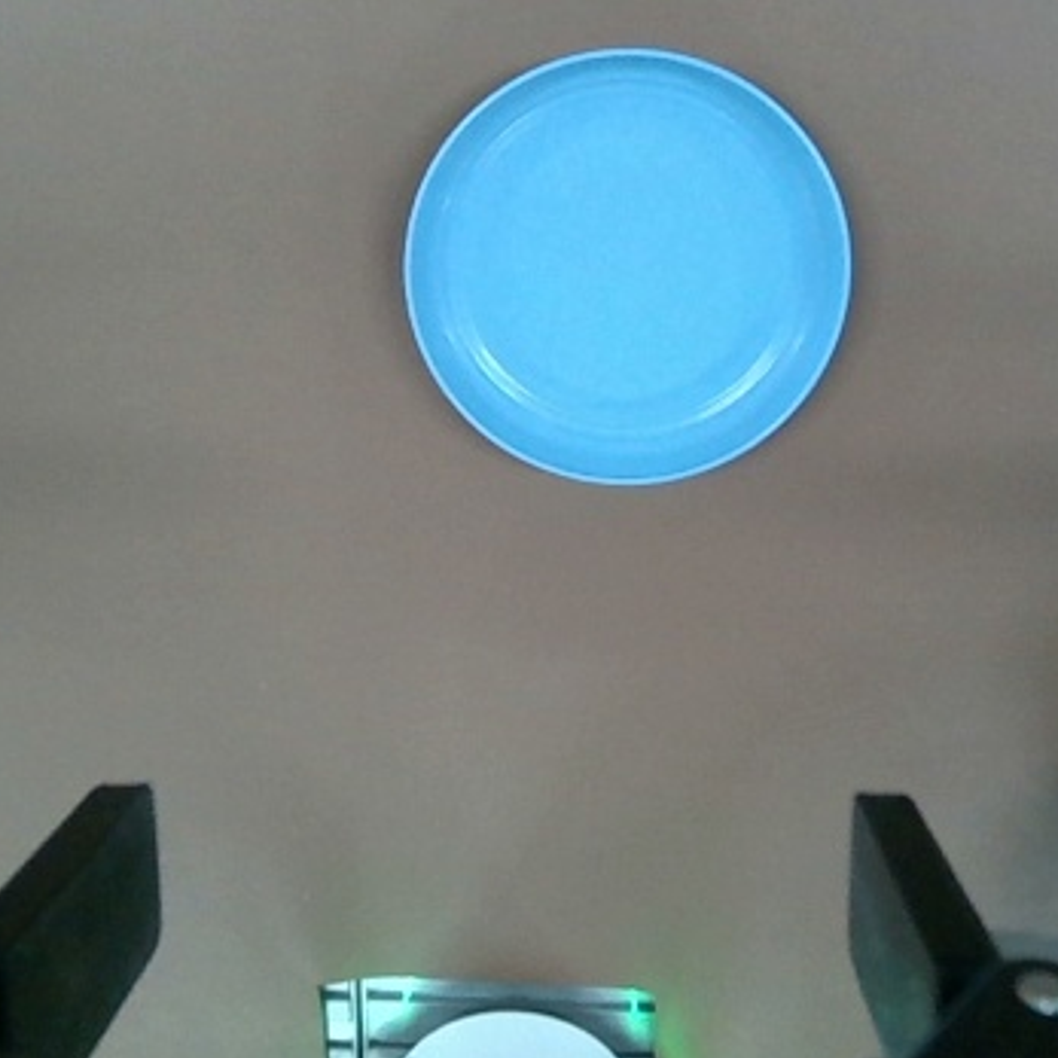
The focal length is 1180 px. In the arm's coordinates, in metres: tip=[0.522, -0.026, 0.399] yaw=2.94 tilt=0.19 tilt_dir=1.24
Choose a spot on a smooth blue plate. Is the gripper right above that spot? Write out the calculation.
Smooth blue plate: pixel (629, 266)
Spot straight below the gripper: (581, 266)
Error right in the image ~ 0.022 m
Error up in the image ~ -0.001 m
Image right, in the arm's axes = (cos(yaw), sin(yaw)) = (cos(2.94), sin(2.94)) = (-0.980, 0.200)
Image up, in the arm's axes = (-sin(yaw), cos(yaw)) = (-0.200, -0.980)
Move = error right * image right + error up * image up = 0.022 * (-0.980, 0.200) + (-0.001) * (-0.200, -0.980) = (-0.021, 0.005) m
New position = tip + move = (0.522, -0.026) + (-0.021, 0.005) = (0.501, -0.021) m
Length of the move = sqrt((-0.021)**2 + 0.005**2) = 0.022 m
Lined up (within 0.02 m)? 0.022 >= 0.02, so no
